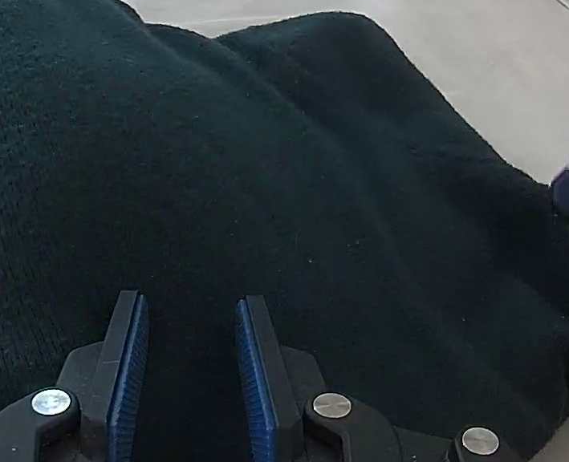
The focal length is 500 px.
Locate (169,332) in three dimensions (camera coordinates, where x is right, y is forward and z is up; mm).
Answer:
(-28, 124, -26)

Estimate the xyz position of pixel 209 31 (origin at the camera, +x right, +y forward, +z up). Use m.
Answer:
(-0.055, 0.364, 0.153)

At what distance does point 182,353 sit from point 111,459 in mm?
54

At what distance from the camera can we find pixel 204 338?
0.127m

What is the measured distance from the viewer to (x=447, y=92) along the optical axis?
38.3 centimetres

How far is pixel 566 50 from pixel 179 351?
643 millimetres

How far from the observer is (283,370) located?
0.095 metres

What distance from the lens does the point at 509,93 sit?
16.38 inches

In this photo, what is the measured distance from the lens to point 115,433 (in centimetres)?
7.4

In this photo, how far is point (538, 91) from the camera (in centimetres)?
43.9

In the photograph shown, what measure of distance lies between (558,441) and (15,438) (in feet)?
0.758

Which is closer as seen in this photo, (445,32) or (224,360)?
(224,360)

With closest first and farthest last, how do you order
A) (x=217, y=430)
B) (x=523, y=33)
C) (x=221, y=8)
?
(x=217, y=430) → (x=221, y=8) → (x=523, y=33)

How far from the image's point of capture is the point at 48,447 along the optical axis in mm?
68

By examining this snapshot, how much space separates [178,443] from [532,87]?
0.464 m

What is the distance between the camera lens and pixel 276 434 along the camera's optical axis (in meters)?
0.078
